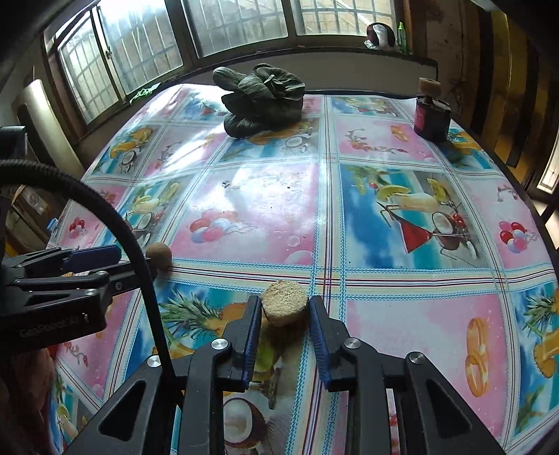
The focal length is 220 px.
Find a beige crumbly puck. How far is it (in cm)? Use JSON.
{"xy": [284, 300], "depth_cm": 11.8}
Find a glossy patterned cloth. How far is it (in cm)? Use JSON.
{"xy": [418, 244], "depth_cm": 14.0}
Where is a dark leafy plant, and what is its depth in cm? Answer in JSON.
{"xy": [265, 100], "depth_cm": 26.4}
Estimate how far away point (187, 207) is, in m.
0.208
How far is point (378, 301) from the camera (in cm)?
12.3
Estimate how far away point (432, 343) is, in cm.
9.9
